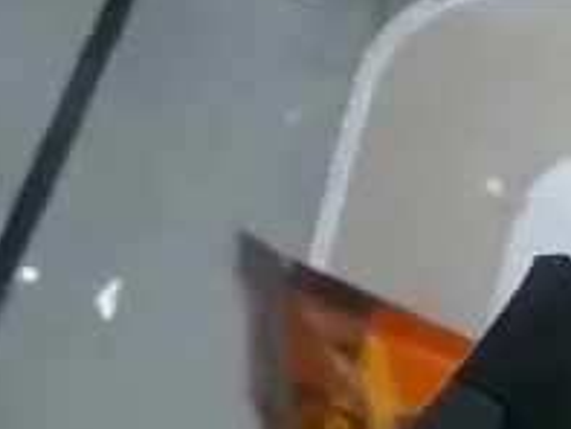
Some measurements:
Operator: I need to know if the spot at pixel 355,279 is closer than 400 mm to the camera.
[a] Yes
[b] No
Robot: [a] Yes
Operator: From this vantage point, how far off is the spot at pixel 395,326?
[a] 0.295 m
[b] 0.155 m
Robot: [b] 0.155 m
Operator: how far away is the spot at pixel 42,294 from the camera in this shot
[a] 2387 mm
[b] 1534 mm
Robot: [b] 1534 mm
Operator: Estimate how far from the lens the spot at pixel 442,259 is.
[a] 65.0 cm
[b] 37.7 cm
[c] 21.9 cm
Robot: [c] 21.9 cm
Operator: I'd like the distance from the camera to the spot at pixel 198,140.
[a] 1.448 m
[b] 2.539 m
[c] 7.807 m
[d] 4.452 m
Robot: [a] 1.448 m
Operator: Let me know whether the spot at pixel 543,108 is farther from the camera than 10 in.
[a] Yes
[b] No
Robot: [b] No
